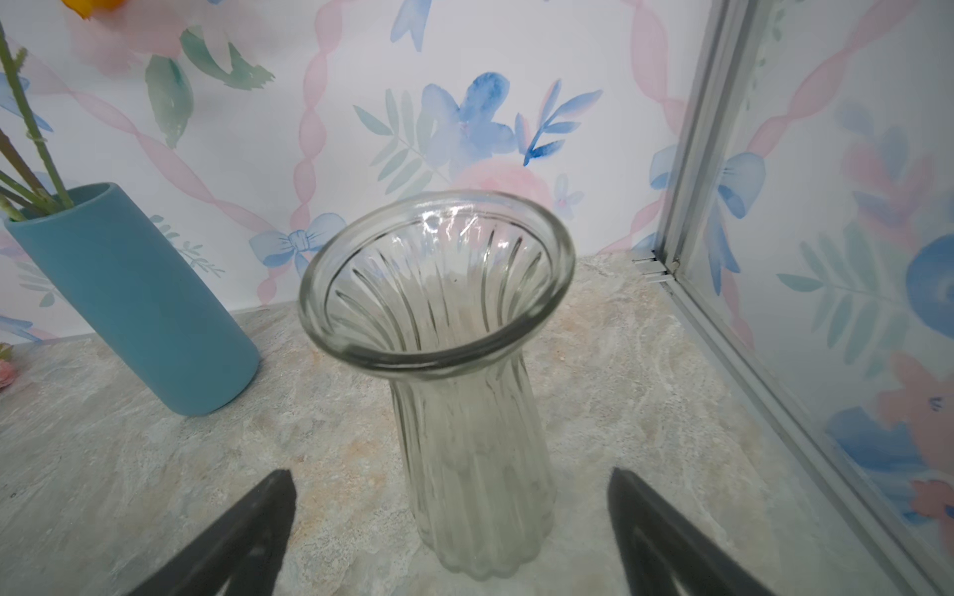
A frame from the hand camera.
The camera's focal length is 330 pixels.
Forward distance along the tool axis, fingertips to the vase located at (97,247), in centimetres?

around 18.8 centimetres

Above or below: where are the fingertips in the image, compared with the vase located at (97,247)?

below

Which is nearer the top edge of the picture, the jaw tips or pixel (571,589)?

the jaw tips

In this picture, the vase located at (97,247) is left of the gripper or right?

left

